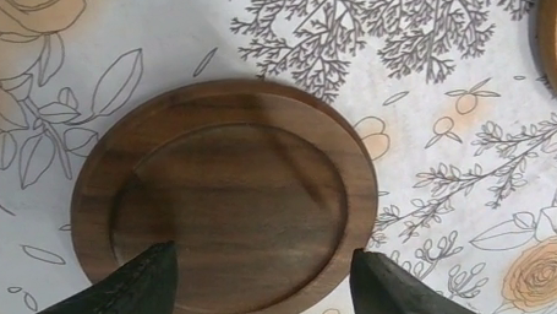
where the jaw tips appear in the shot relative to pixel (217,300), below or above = above
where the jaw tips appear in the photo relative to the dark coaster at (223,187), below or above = below
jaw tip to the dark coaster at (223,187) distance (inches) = 1.0
